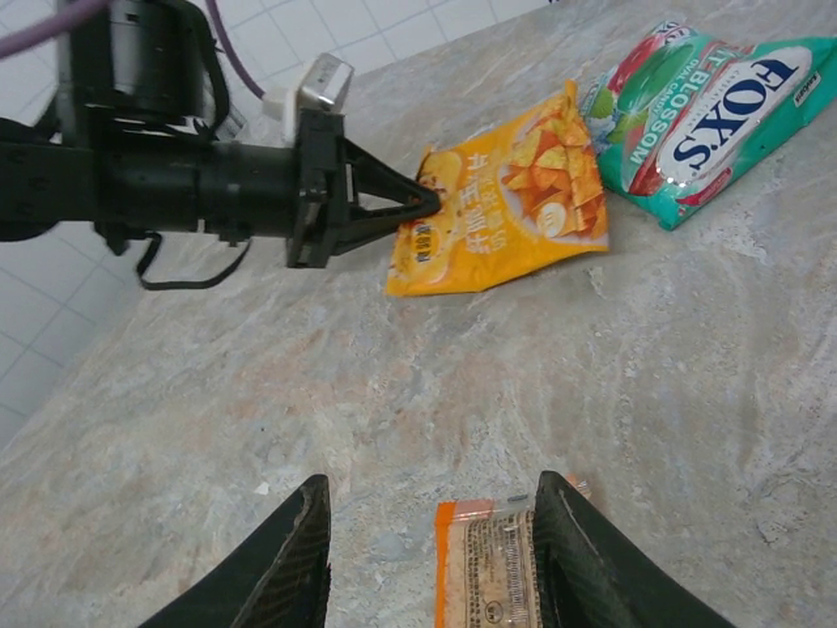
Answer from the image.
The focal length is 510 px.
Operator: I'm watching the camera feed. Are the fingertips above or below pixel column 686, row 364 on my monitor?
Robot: The fingertips appear below pixel column 686, row 364 in the photo.
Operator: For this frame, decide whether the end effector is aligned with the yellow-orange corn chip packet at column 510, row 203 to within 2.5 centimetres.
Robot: No
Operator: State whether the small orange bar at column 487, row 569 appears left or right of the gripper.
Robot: The small orange bar at column 487, row 569? right.
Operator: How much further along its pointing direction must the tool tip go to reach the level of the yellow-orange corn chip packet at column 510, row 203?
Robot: Still 25.2 centimetres.
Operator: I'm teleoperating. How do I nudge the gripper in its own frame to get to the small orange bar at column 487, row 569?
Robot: Move the gripper 2.4 centimetres to the right, 12.3 centimetres down and 8.0 centimetres forward.
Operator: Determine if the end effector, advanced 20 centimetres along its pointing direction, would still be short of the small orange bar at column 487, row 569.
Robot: No
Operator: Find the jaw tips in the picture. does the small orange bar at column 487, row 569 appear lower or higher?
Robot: The small orange bar at column 487, row 569 is lower in the picture.
